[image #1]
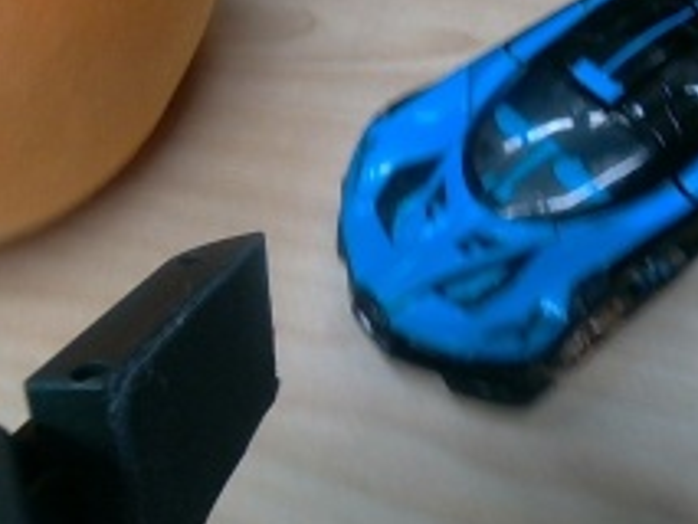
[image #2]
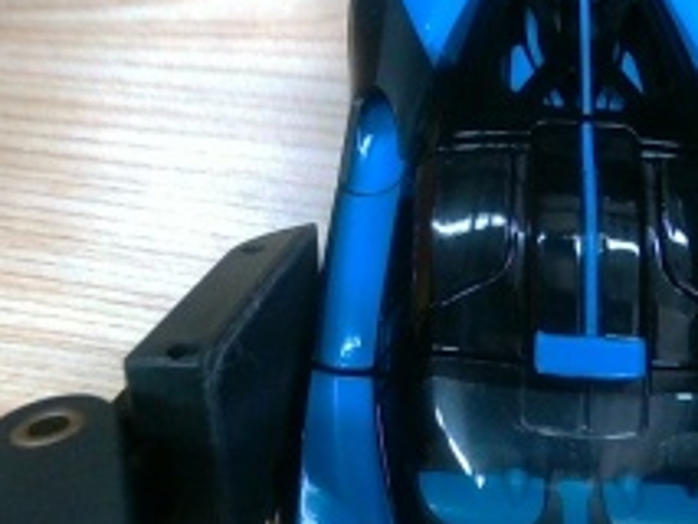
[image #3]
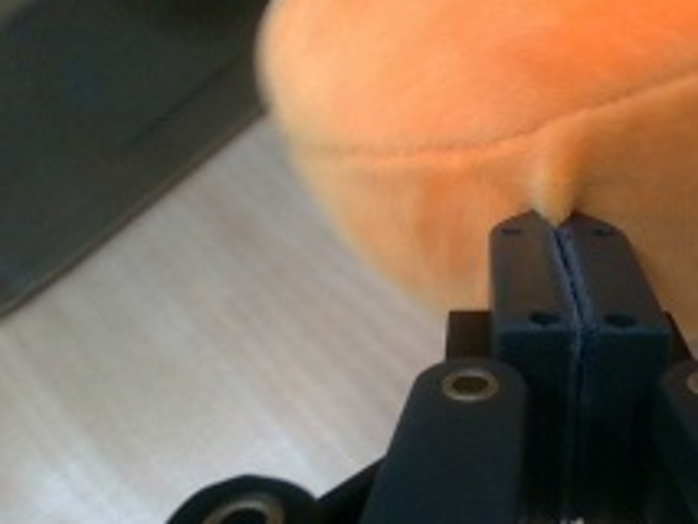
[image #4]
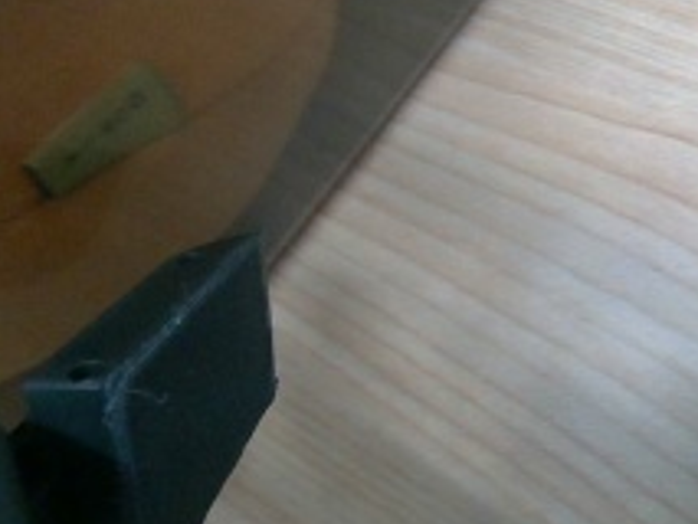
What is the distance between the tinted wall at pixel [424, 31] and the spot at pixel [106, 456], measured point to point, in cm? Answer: ~11.6 centimeters
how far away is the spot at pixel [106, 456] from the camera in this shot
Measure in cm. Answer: ~6.8 centimeters
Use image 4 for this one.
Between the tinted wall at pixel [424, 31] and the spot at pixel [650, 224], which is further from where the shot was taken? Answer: The tinted wall at pixel [424, 31]
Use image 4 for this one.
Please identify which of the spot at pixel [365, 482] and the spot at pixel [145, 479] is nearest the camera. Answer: The spot at pixel [145, 479]
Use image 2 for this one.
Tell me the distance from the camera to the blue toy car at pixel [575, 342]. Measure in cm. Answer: ~7.5 centimeters
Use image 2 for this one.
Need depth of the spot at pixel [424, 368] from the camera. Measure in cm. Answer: ~8.0 centimeters
